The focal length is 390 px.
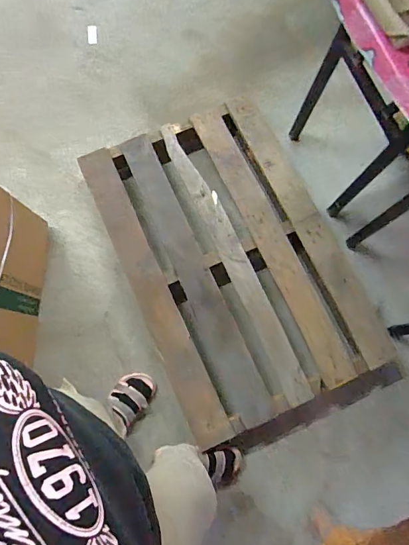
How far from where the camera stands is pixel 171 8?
1.638 m

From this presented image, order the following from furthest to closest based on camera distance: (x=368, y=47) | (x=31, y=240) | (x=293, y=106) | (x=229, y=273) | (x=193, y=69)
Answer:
(x=193, y=69) → (x=293, y=106) → (x=229, y=273) → (x=31, y=240) → (x=368, y=47)

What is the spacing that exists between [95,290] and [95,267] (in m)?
0.086

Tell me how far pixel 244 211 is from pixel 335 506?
3.125 ft

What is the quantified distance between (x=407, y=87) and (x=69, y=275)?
106.8 cm

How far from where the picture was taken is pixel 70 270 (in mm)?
1313

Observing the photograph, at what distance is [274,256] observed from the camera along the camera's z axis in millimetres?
1282

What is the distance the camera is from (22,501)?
0.197 m

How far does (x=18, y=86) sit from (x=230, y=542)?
5.851 ft

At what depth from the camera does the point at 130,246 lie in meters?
1.286

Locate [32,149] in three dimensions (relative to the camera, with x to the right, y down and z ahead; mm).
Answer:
(-660, -470, 1465)

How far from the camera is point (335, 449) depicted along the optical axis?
1.285 m

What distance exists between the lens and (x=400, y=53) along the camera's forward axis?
2.388ft

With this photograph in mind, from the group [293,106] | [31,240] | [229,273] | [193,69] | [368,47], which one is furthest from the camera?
[193,69]

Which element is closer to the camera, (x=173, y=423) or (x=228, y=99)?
(x=173, y=423)

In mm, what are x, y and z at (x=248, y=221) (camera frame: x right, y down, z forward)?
(150, -174, 1336)

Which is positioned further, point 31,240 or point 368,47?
point 31,240

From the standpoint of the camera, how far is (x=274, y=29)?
5.348 ft

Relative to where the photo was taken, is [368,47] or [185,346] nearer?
[368,47]

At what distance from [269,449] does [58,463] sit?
1.262 m

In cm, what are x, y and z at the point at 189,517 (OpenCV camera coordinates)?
(-2.5, 39.5, 64.3)

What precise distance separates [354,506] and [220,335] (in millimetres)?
624

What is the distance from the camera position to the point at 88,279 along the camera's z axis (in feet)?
4.506
